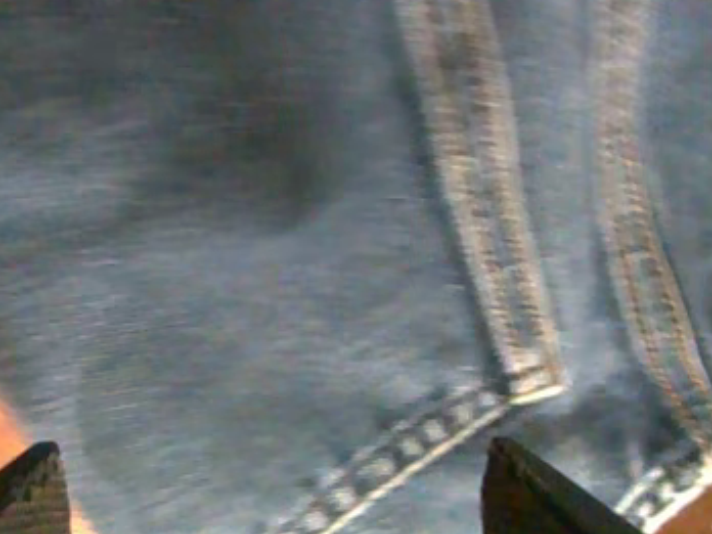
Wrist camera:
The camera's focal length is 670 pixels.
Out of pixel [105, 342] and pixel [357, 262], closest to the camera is pixel [105, 342].
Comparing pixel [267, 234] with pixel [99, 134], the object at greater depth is pixel [267, 234].
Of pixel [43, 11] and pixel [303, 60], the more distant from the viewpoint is pixel [303, 60].
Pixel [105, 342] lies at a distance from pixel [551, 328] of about 14cm.
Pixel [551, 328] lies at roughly 22cm from the camera.
